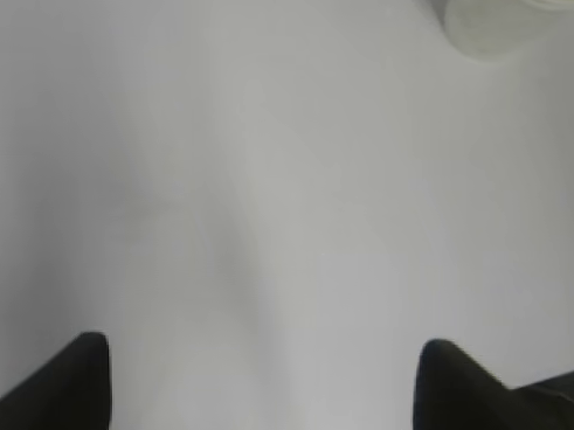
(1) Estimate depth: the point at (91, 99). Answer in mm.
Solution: 338
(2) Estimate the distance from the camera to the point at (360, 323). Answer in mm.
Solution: 328
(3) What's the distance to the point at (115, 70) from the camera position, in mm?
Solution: 343
